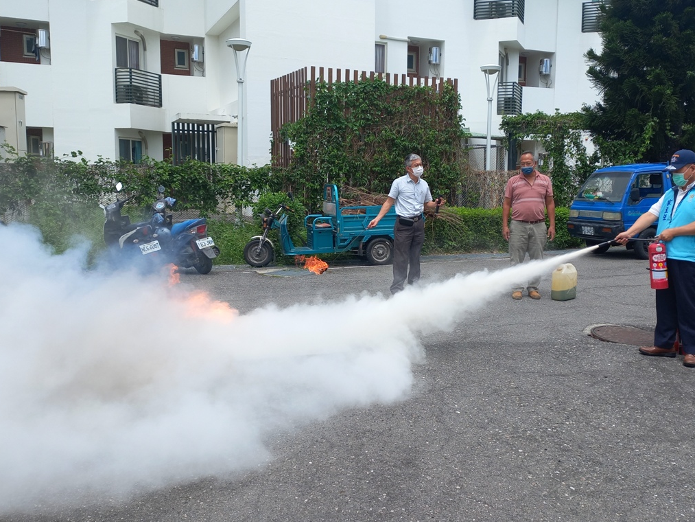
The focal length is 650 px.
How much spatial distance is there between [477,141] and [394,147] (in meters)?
9.72

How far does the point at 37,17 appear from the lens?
21.3m

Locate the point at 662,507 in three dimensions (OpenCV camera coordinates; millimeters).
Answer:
(1720, 1343, 3448)

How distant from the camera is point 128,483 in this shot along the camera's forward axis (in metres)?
3.77

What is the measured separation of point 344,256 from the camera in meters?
13.3

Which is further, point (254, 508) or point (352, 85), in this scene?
point (352, 85)

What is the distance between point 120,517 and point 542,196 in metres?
7.07

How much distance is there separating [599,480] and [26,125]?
70.7ft

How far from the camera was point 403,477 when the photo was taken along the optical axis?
383 cm

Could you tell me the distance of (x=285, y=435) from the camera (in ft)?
14.4

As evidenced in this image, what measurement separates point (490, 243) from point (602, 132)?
20.2 feet

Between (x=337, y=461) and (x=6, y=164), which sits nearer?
(x=337, y=461)

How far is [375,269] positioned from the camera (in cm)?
1234

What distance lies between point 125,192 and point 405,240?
7.25m

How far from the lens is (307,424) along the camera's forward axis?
4572 mm

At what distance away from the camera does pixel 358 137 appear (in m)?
14.8

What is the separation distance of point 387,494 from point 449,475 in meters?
0.43

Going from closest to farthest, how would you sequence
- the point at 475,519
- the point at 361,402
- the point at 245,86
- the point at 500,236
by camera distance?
the point at 475,519 < the point at 361,402 < the point at 500,236 < the point at 245,86

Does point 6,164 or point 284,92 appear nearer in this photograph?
point 6,164

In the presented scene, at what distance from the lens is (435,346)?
6553 mm

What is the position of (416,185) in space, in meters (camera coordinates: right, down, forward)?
(0.91, -0.99, 8.39)

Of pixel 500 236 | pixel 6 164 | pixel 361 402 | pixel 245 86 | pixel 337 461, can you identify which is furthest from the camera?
pixel 245 86

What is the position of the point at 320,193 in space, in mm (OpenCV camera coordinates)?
(-611, -1541, 14731)
